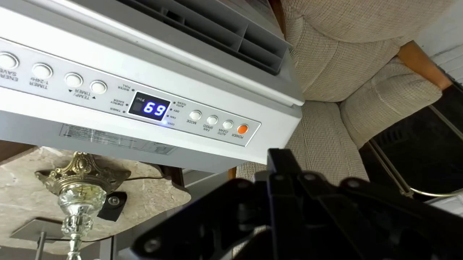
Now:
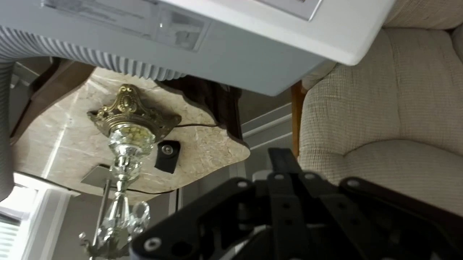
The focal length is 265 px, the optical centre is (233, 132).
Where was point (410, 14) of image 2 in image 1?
[311, 93]
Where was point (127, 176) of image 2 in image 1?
[79, 234]
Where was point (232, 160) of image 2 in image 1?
[174, 205]
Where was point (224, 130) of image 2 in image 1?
[169, 181]
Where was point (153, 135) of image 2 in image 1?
[104, 191]
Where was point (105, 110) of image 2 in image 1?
[59, 172]
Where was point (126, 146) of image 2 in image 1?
[79, 206]
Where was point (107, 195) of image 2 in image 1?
[42, 248]
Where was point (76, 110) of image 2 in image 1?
[23, 170]
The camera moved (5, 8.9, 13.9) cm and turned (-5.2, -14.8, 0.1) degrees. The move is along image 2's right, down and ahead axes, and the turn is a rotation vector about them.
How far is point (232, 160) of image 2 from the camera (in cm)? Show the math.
In image 1: (174, 205)
Lens distortion: small
Without the rotation = (174, 205) rotated by (5.2, 14.8, -0.1) degrees = (244, 178)
Disparity in y = 178 - 160 = 18 px
Pixels from centre = 178 - 132 = 46 px
Depth = (focal length * move down - pixels from centre * move ahead) / disparity = (265 * 8.9 - 46 * 13.9) / 18 = (2358.5 - 639.4) / 18 = 1719.1 / 18 = 95.5 cm
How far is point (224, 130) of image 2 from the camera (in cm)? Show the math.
In image 1: (169, 181)
Lens distortion: small
Without the rotation = (169, 181) rotated by (5.2, 14.8, -0.1) degrees = (239, 155)
Disparity in y = 155 - 130 = 25 px
Pixels from centre = 155 - 132 = 23 px
Depth = (focal length * move down - pixels from centre * move ahead) / disparity = (265 * 8.9 - 23 * 13.9) / 25 = (2358.5 - 319.7) / 25 = 2038.8 / 25 = 81.6 cm
